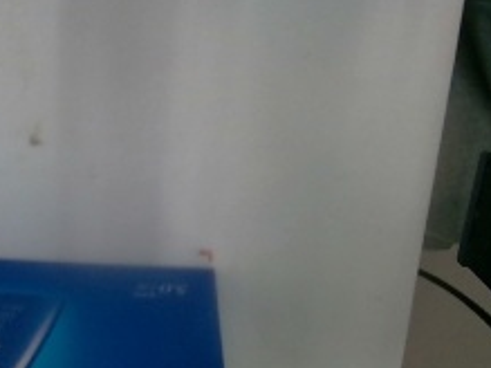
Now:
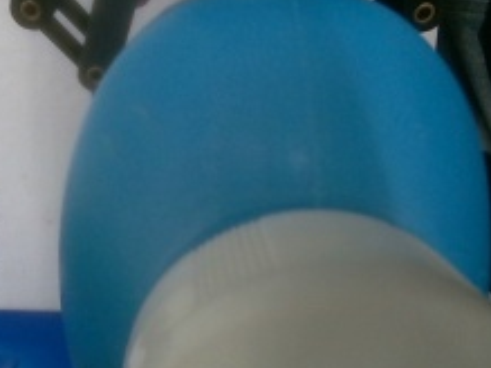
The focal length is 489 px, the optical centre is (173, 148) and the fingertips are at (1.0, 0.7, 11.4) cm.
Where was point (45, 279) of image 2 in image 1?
[92, 231]
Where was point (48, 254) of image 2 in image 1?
[94, 208]
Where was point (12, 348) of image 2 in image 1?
[59, 292]
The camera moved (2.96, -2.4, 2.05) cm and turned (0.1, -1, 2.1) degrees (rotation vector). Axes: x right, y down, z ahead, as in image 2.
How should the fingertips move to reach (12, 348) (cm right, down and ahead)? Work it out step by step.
In image 1: (59, 292)
Lens distortion: small
Without the rotation = (59, 292) rotated by (-0.1, 1, -2.1) degrees = (73, 296)
Parallax in x = 73 - 12 = 61 px
Pixels from centre = 73 - 173 = -100 px
Depth = (focal length · move right - pixels from centre · move ahead) / parallax = (489 · 2.96 - (-100) · 2.05) / 61 = (1447.44 - (-205)) / 61 = 1652.44 / 61 = 27.1 cm
Right of the camera = (x - centre x) · depth / focal length = (12 - 173) · 27.1 / 489 = -8.9 cm
Down from the camera = (y - centre y) · depth / focal length = (348 - 148) · 27.1 / 489 = 11.1 cm
From the fingertips = (right, down, depth) - fingertips = (-8.9, 11.1, 27.1) - (1.0, 0.7, 11.4) = (-9.9, 10.4, 15.7) cm
Between the fingers? no
